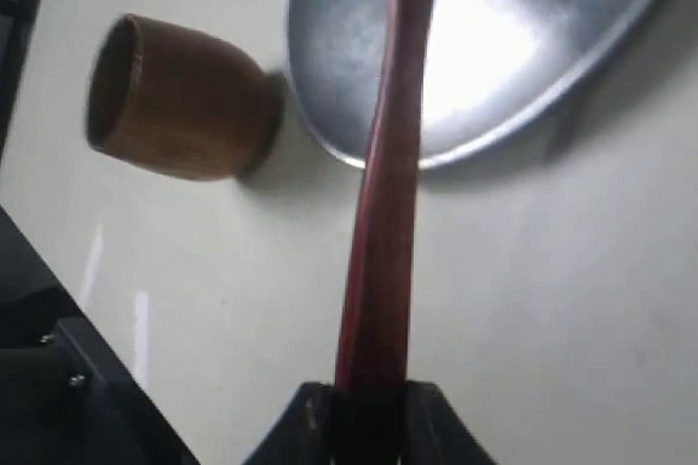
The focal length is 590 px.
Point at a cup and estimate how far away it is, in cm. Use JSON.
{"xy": [183, 105], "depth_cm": 27.0}
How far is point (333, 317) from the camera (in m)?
0.27
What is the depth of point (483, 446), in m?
0.20
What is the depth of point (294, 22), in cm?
29.7
